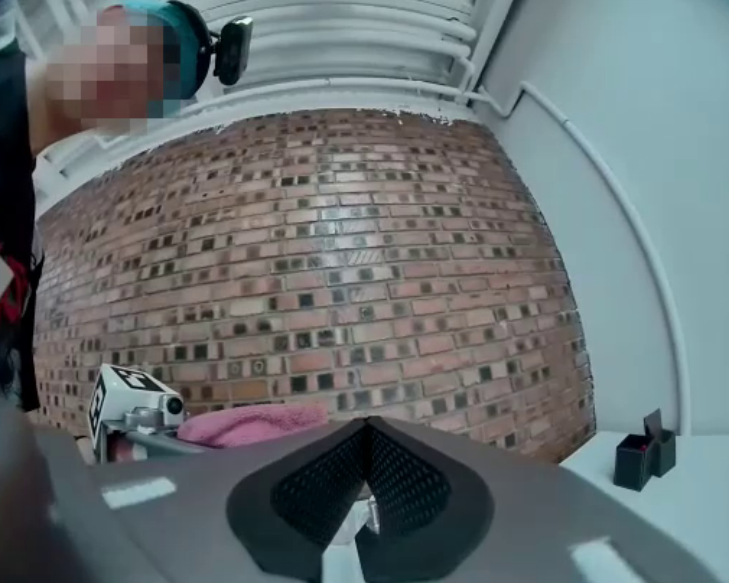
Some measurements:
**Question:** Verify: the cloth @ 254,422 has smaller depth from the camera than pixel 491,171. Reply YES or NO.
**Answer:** YES

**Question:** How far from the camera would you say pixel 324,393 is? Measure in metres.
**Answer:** 0.555 metres.

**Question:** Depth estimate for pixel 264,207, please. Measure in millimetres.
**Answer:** That's 746 millimetres.

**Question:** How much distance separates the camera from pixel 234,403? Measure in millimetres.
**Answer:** 520 millimetres, roughly.

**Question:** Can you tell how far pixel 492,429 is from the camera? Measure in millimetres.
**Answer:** It's 546 millimetres away.

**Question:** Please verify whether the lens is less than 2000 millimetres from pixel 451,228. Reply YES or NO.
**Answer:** YES

